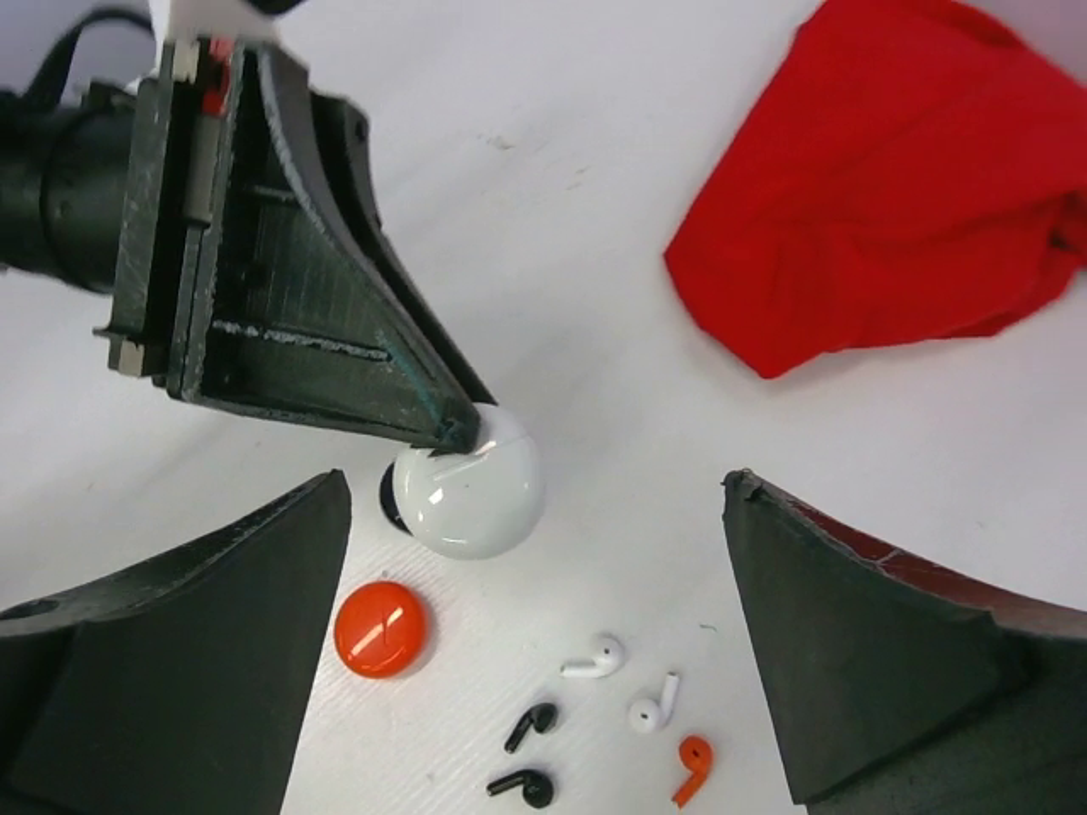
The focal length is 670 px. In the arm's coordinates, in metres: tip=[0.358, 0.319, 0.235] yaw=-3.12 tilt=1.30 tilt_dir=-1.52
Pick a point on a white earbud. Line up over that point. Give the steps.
White earbud: pixel (651, 713)
Where the gripper would land: (572, 607)
Offset right in the picture ≈ 0.038 m
Offset up in the picture ≈ -0.053 m
Picture right, in the arm's axes = (cos(yaw), sin(yaw)) = (cos(-3.12), sin(-3.12)) = (-1.000, -0.022)
Picture up, in the arm's axes = (-sin(yaw), cos(yaw)) = (0.022, -1.000)
Move = offset right · picture right + offset up · picture up = 0.038 · (-1.000, -0.022) + (-0.053) · (0.022, -1.000) = (-0.039, 0.052) m
Target = tip + move = (0.358, 0.319) + (-0.039, 0.052) = (0.319, 0.371) m
Length of the move = √((-0.039)² + 0.052²) = 0.065 m
Lined up before moving (within 0.02 m)? 0.065 ≥ 0.02, so no
